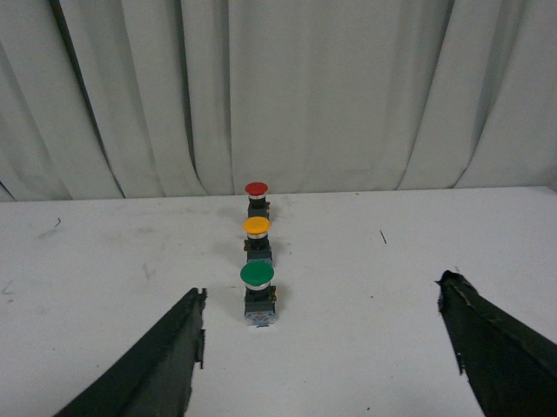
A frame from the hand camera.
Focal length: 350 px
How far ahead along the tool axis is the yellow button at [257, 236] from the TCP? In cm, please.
About 31.9cm

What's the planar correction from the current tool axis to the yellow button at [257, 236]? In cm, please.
Left by 4.0cm; down by 19.7cm

